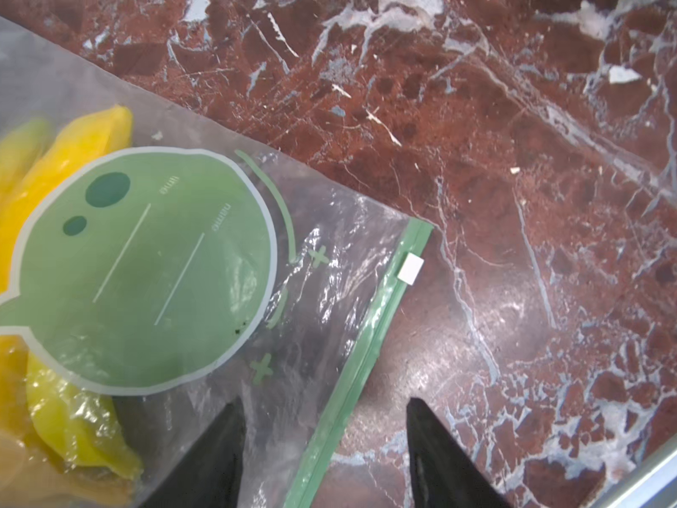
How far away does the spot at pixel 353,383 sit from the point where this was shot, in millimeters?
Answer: 151 mm
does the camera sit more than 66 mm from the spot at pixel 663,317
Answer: yep
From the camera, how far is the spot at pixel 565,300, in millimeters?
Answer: 156 mm
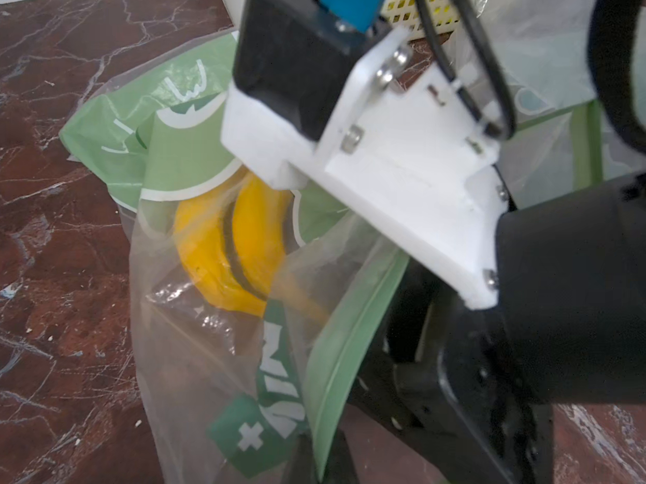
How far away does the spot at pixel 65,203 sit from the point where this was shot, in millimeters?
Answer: 256 mm
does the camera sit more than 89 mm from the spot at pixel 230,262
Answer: yep
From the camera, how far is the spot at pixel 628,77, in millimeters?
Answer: 75 mm
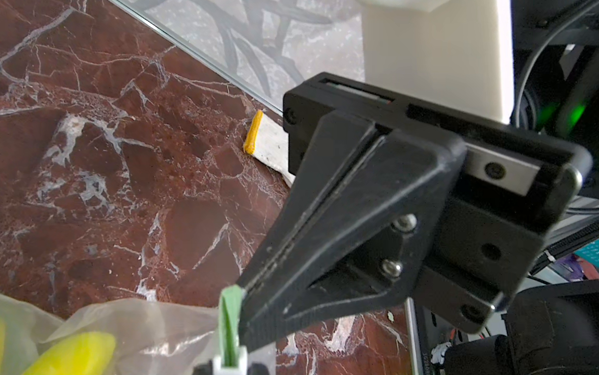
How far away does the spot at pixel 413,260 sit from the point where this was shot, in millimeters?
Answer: 139 mm
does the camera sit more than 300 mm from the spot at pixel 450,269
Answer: nope
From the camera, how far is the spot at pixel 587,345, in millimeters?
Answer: 289 mm
